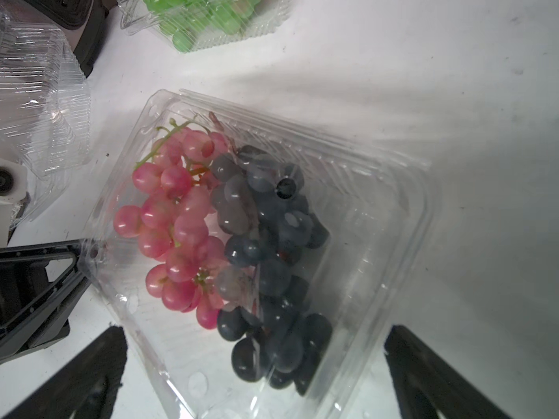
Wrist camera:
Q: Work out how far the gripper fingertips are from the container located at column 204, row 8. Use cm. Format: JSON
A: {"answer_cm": 22.1}
